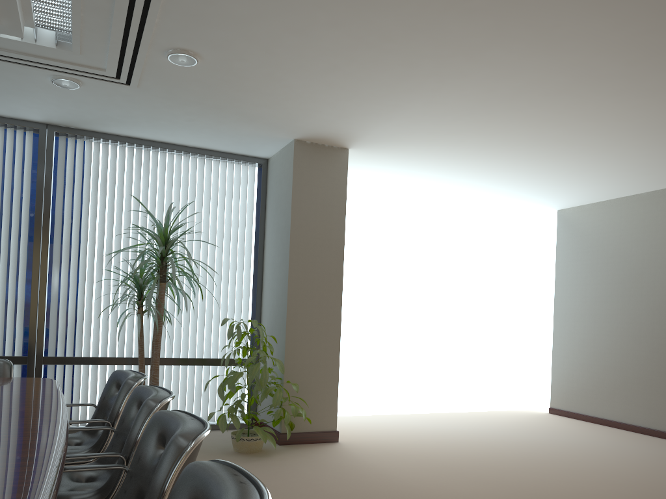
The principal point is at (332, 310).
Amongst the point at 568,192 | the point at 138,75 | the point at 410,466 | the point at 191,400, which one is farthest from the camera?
the point at 568,192

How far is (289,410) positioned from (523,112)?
135 inches

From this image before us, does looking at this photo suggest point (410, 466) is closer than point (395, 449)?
Yes

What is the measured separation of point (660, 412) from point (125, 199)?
6652 millimetres

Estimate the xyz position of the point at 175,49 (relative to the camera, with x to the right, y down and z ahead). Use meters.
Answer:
(-1.06, -1.76, 3.87)

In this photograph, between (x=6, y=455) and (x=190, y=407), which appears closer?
(x=6, y=455)

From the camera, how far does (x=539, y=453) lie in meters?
5.80

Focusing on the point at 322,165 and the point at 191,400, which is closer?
the point at 322,165

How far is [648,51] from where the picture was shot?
11.9 feet

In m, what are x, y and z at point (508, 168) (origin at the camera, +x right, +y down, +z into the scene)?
(1.98, -1.59, 6.44)

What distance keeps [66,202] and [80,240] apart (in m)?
0.39

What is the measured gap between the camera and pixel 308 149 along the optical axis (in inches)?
227

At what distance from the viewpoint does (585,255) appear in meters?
8.08

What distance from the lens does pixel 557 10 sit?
3197 millimetres

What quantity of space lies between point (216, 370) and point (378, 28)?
13.2 feet

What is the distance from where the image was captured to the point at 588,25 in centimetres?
334

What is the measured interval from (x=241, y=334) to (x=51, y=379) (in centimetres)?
168

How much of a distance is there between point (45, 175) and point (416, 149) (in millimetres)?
3664

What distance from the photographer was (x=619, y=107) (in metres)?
4.54

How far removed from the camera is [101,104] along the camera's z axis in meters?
4.98

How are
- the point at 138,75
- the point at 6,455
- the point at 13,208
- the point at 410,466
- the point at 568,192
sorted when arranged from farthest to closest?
the point at 568,192 > the point at 13,208 > the point at 410,466 > the point at 138,75 > the point at 6,455

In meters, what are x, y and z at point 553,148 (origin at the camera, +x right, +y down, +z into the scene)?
(2.17, -1.60, 5.65)

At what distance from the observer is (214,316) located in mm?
6358
